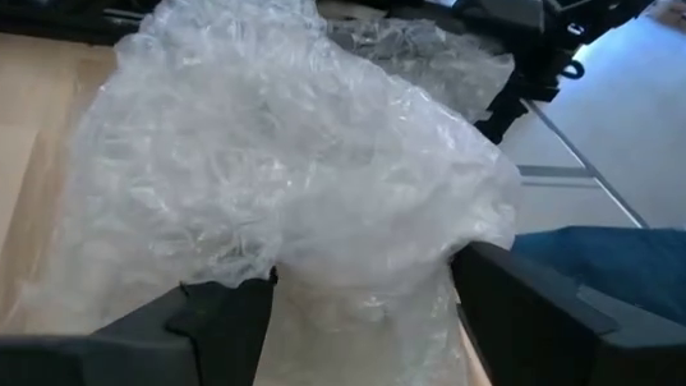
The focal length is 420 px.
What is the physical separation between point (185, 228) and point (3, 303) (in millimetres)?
145

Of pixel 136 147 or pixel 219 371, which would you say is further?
pixel 136 147

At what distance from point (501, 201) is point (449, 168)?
0.66 inches

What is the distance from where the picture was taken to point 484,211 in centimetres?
10.6

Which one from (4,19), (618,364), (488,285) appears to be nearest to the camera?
(618,364)

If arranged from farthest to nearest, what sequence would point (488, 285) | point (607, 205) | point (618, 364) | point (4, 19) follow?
point (607, 205)
point (4, 19)
point (488, 285)
point (618, 364)

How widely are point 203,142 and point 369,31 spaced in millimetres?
124

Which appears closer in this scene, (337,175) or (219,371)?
(219,371)

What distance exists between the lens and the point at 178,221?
95 millimetres

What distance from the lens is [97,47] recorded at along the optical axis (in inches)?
12.77

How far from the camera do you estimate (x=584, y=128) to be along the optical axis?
2.402 meters

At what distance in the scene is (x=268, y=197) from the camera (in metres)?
0.097

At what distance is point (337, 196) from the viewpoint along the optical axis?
0.098 meters

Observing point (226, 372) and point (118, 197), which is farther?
point (118, 197)

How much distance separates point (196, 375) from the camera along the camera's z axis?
0.057 m

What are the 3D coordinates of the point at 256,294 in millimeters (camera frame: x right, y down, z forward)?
(-18, 21, 84)

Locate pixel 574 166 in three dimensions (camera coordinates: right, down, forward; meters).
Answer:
(1.167, -0.134, 2.110)

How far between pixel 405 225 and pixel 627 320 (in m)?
0.047

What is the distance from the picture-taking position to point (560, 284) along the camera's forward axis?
0.077 metres

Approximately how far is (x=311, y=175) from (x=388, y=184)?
1.9 centimetres

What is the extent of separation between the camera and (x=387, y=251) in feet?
0.326

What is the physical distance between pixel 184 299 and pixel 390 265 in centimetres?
5.0

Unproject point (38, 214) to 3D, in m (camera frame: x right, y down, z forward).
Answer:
(-0.160, 0.011, 0.211)
